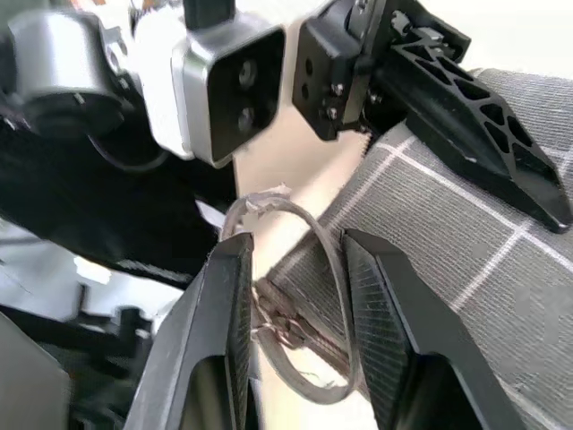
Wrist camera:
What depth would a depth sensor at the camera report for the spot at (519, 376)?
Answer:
Roughly 8.3 centimeters from the viewpoint.
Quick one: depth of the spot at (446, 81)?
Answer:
11.3 centimeters.
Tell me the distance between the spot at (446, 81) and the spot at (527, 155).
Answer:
Estimated: 3.4 centimeters.
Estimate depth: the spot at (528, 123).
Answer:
About 12.1 centimeters.
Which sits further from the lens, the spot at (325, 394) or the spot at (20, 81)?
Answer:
The spot at (20, 81) is deeper.
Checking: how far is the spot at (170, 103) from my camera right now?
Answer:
11.3 centimeters or so.
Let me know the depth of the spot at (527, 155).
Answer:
Its depth is about 10.2 centimeters.
